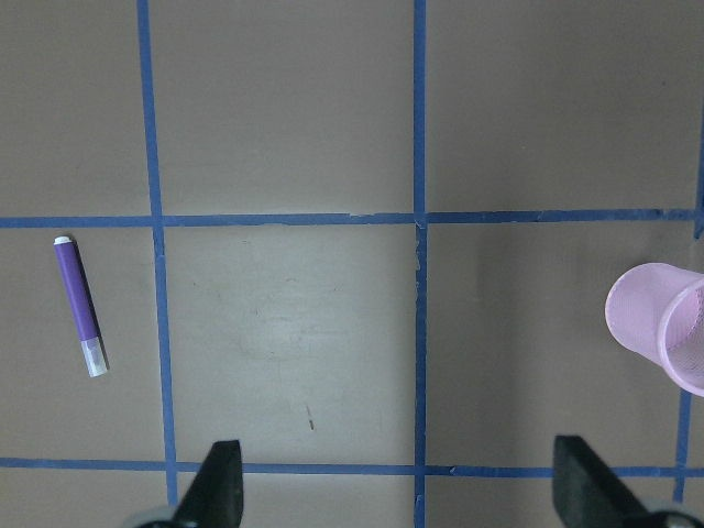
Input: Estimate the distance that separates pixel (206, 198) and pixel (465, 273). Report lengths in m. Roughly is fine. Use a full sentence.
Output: A straight line from pixel (206, 198) to pixel (465, 273) would be 0.24 metres long.
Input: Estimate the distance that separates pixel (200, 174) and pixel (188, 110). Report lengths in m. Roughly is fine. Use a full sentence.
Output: A straight line from pixel (200, 174) to pixel (188, 110) would be 0.06 metres long.
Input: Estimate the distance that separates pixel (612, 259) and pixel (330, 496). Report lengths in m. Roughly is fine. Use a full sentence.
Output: A straight line from pixel (612, 259) to pixel (330, 496) would be 0.34 metres long.
